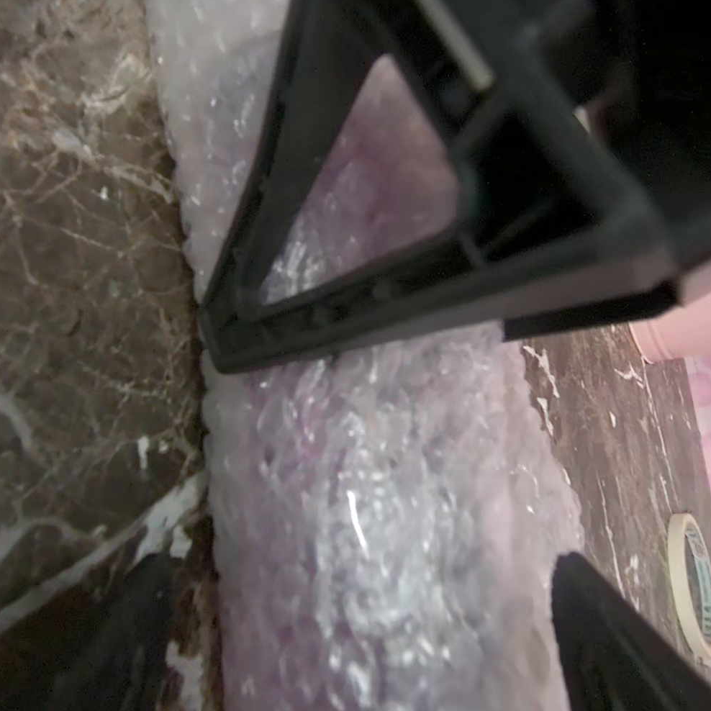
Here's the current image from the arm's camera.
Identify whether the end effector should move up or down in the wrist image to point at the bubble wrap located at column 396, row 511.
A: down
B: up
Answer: B
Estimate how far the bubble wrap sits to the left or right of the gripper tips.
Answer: 0.006m to the right.
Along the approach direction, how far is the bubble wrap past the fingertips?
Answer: 0.006m.
